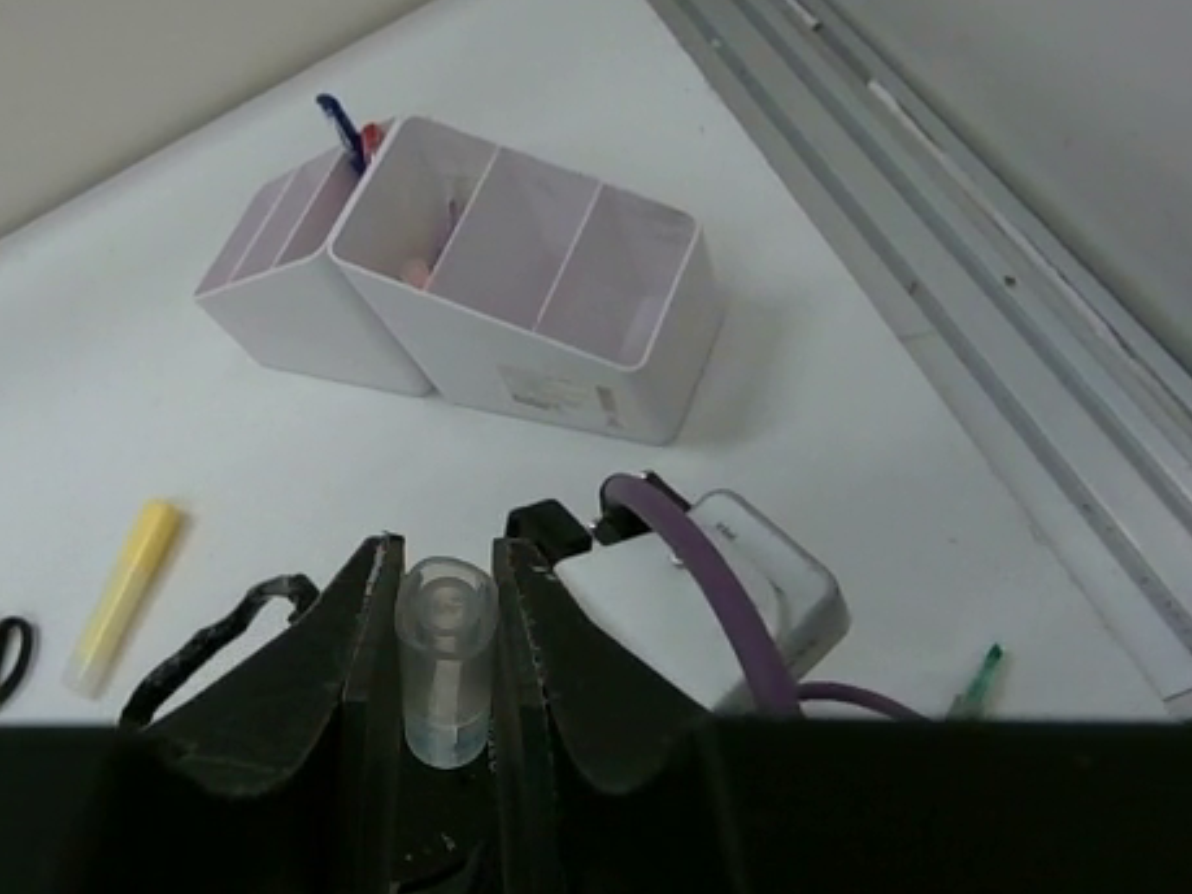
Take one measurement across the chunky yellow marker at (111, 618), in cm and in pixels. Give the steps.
True size ≈ 11.5 cm
Endpoints: (77, 689), (168, 504)
Apparent size = √((168 - 77)² + (689 - 504)²) = 206 px
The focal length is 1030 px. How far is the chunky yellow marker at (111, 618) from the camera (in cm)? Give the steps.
Depth = focal length × true size / apparent size = 1030 × 11.5 / 206 = 57.5 cm
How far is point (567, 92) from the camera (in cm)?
68.3
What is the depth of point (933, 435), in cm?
46.3
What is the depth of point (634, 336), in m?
0.512
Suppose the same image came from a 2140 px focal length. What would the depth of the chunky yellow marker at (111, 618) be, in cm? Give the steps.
Depth = focal length × true size / apparent size = 2140 × 11.5 / 206 = 119.5 cm
